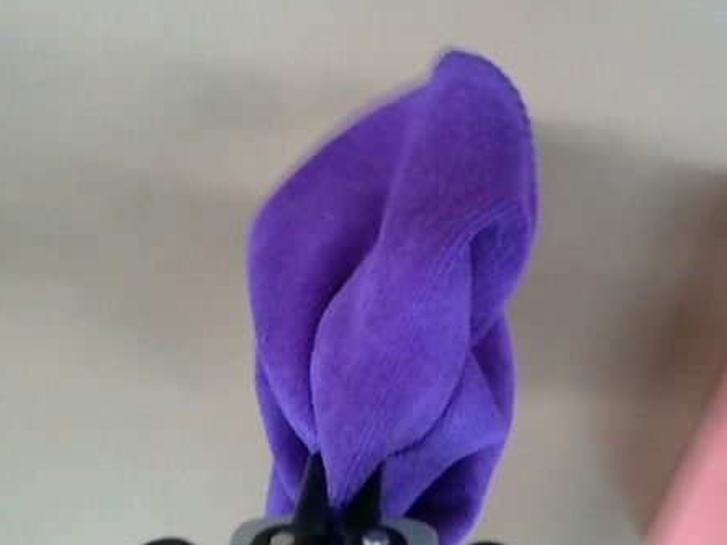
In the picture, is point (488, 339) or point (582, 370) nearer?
point (488, 339)

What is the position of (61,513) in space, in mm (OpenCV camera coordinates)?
(-222, 177, 476)

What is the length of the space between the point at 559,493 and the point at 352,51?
0.333m

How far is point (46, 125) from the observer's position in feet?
1.198

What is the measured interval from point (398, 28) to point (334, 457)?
0.267 meters

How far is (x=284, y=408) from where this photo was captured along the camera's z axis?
156mm

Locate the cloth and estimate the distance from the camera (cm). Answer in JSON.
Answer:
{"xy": [403, 311], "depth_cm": 13.1}

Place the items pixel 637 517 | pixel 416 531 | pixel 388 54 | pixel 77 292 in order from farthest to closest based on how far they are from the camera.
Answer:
1. pixel 637 517
2. pixel 77 292
3. pixel 388 54
4. pixel 416 531

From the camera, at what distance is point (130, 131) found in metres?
0.364

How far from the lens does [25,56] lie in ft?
1.152

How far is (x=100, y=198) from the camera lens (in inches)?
14.96

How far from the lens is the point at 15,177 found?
37.8 cm

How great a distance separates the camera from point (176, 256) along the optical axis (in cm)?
39.1

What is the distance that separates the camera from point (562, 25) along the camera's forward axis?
0.331m

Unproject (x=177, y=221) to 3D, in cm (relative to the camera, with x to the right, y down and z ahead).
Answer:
(-11.1, -3.0, 38.3)

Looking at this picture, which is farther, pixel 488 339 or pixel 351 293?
pixel 488 339

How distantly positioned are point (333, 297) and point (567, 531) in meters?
0.392

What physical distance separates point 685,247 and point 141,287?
33.5 cm
